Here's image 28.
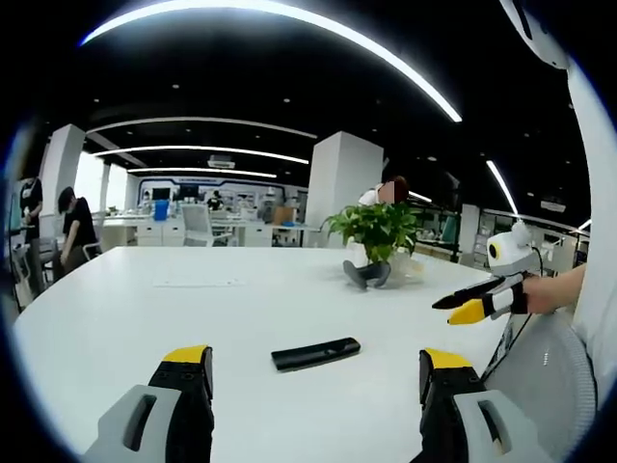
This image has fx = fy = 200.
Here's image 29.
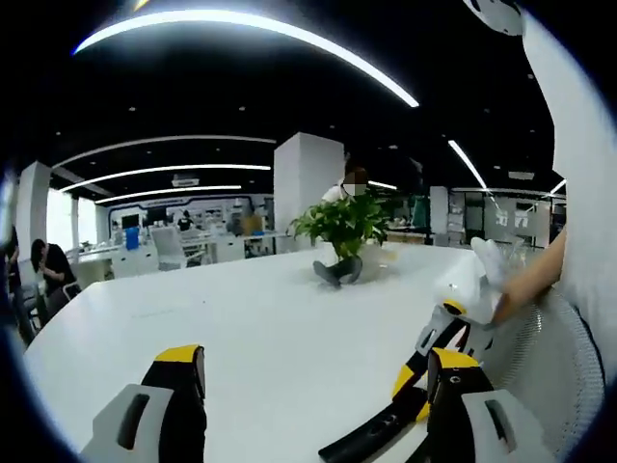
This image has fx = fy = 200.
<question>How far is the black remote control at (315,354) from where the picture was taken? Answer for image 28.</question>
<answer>28.8cm</answer>
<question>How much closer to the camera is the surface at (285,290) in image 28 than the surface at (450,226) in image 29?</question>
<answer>438.9cm</answer>
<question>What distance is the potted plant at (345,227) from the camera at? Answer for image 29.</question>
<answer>69.2cm</answer>
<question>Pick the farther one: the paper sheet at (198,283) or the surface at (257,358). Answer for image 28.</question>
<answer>the paper sheet at (198,283)</answer>
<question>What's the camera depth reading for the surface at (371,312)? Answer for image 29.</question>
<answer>46.1cm</answer>
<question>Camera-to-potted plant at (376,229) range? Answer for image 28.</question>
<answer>68.4cm</answer>
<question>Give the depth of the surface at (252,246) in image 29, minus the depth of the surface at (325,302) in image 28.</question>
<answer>318.7cm</answer>
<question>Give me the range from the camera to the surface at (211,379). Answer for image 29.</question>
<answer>23.1cm</answer>
